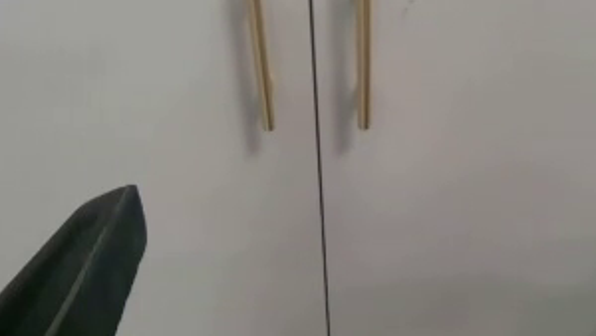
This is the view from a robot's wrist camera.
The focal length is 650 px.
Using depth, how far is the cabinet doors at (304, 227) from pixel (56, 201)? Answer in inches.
9.2 inches
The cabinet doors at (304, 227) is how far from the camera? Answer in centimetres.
63.3 centimetres
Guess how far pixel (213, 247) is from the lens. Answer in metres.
0.653 metres
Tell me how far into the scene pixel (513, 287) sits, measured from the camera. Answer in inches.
27.2 inches
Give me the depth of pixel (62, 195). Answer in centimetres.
61.7 centimetres
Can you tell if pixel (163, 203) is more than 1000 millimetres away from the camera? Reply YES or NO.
NO
